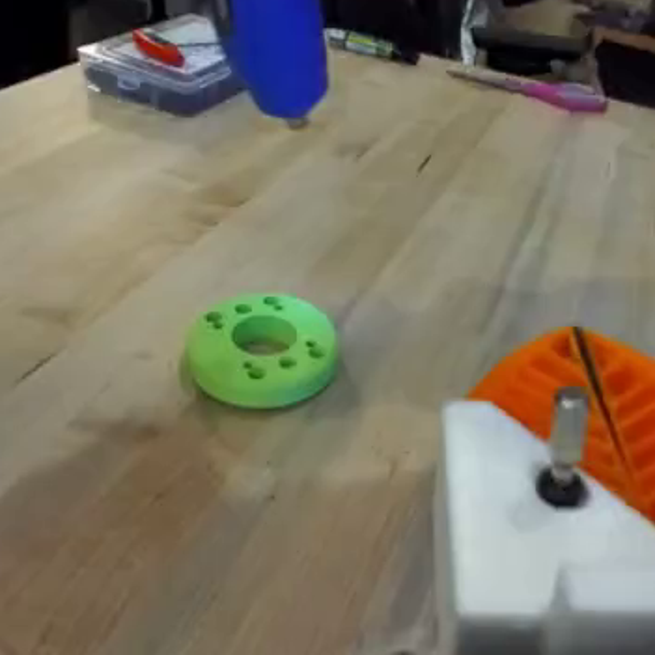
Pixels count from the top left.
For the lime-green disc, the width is 3.3 in.
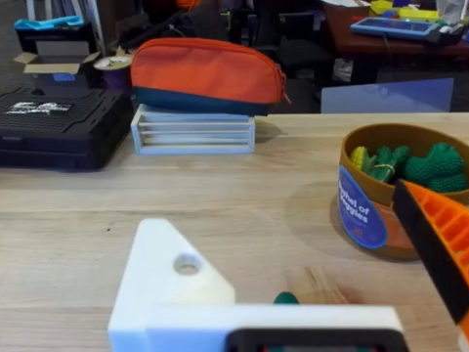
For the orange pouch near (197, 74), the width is 4.1 in.
